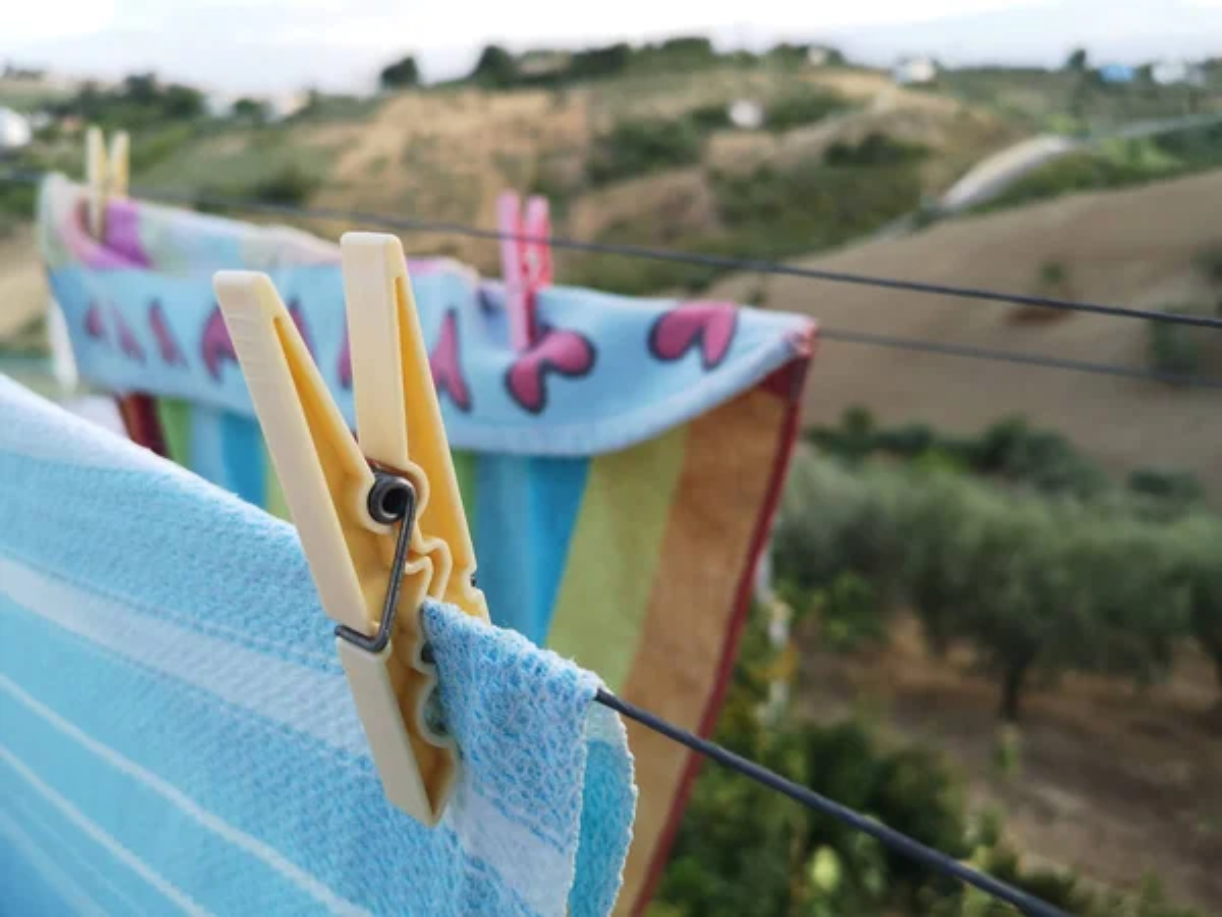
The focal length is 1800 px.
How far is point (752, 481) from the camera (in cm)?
25.4
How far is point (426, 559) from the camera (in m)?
0.222
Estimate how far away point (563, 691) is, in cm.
22.1
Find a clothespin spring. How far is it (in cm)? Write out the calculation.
Location: (387, 512)
Opposite edges: (373, 653), (398, 475)
Apparent span = √((398 − 373)² + (653 − 475)²) = 180 px
True span ≈ 2.2 cm
Depth = focal length × true span / apparent span = 1800 × 2.2 / 180 = 22.0 cm
